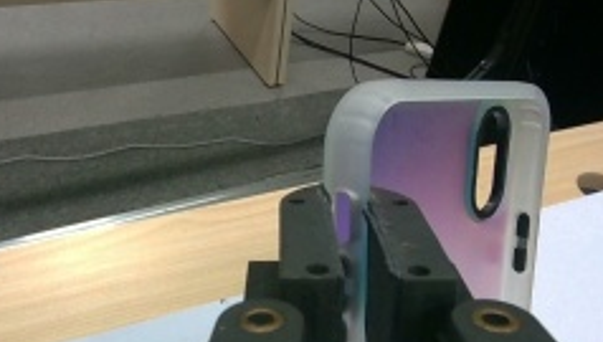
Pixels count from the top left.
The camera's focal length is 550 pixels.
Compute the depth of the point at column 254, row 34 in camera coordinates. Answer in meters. About 1.801 meters.
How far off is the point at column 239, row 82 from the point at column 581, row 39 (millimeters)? About 990 millimeters.
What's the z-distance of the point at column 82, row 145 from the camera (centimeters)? About 145.9 centimeters.
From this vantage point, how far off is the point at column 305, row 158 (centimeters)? About 152.8 centimeters.
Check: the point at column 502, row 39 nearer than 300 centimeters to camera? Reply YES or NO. YES.
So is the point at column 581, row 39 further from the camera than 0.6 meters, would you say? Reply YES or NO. YES.
